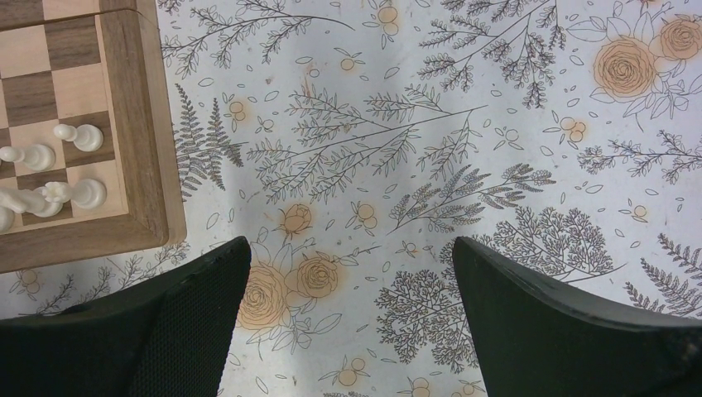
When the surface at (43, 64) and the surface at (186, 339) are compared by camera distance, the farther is the surface at (43, 64).
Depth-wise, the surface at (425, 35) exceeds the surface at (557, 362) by 160 mm.
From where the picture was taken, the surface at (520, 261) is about 228 mm away.
